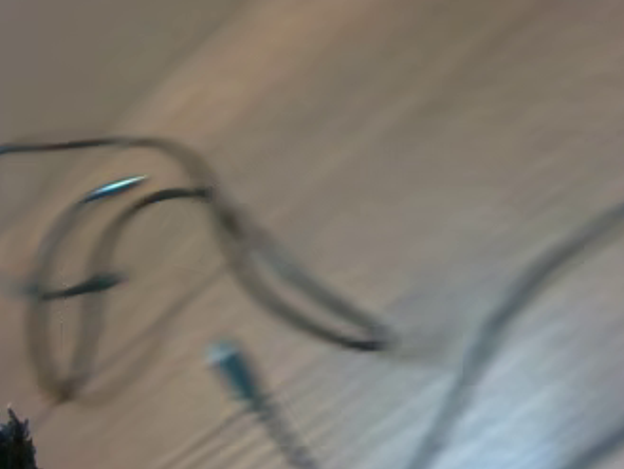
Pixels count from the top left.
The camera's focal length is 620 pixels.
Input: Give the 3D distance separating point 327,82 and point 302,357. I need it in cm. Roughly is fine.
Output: 17 centimetres.
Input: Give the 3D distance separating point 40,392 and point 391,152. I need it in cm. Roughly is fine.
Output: 29 centimetres.
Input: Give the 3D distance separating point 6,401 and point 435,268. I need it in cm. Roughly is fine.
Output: 32 centimetres.
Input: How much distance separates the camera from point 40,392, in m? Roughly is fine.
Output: 0.43 metres.
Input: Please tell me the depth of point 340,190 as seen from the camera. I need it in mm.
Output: 364 millimetres.
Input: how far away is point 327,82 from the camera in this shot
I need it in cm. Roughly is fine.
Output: 39 centimetres.
